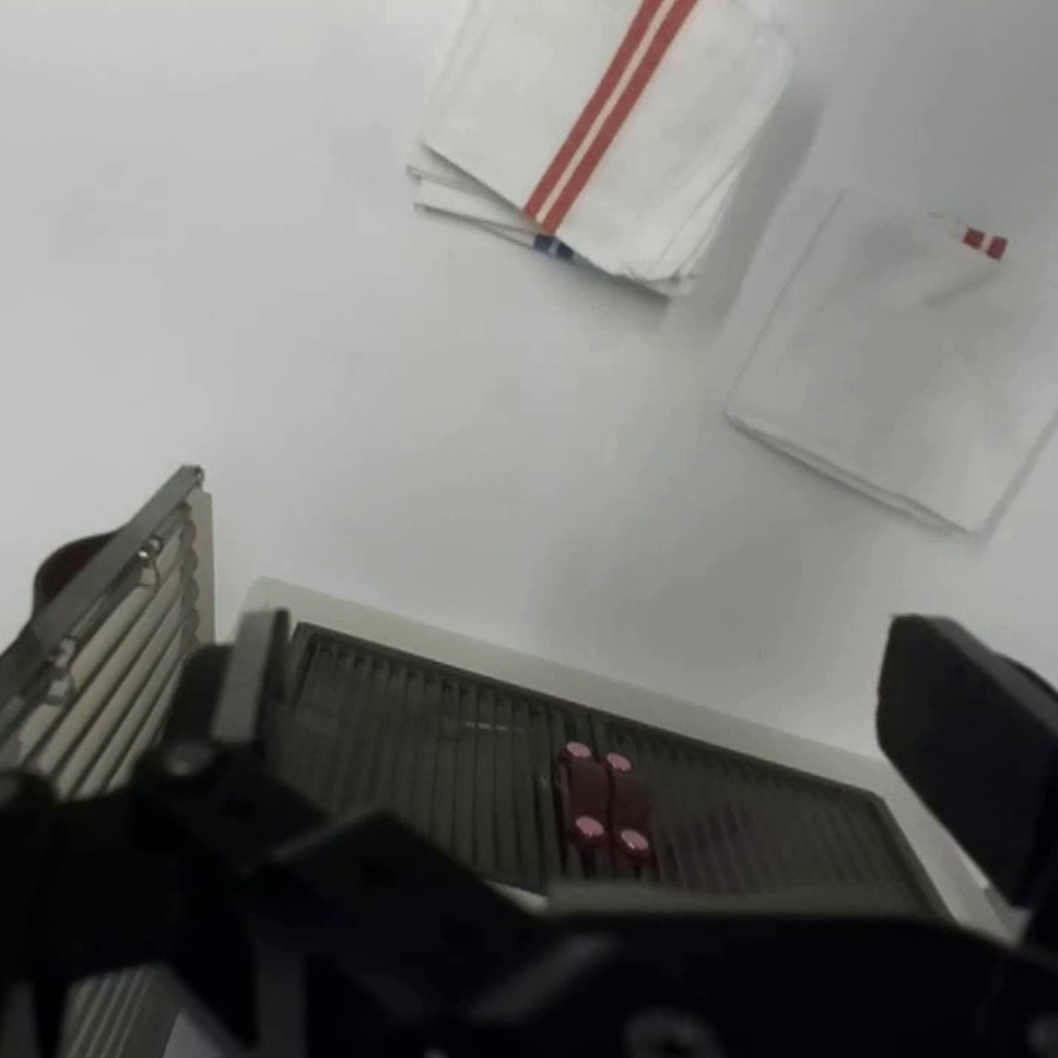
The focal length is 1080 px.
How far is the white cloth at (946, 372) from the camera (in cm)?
63.4
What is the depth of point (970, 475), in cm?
65.2
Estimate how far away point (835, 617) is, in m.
0.717
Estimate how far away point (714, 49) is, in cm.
55.2
